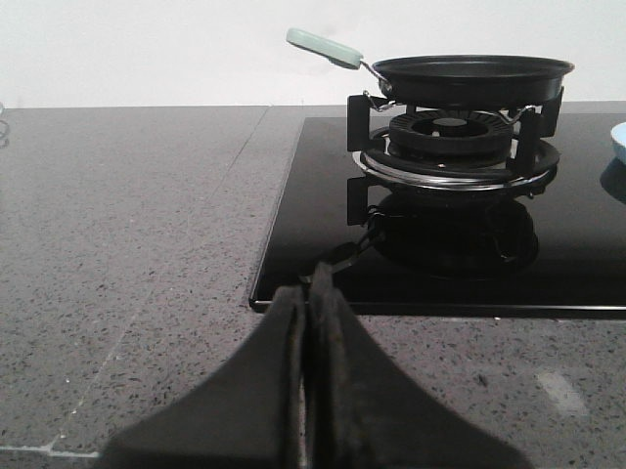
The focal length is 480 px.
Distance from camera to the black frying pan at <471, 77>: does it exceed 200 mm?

Yes.

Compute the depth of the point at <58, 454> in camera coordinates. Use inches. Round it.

Depth: 7 in.

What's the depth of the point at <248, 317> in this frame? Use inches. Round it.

Roughly 10 in.

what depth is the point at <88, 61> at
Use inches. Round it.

Depth: 28 in.

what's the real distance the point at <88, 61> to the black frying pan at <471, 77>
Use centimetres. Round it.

Somewhere around 58 cm.

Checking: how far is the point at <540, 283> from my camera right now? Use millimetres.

The point at <540, 283> sits about 264 mm away.

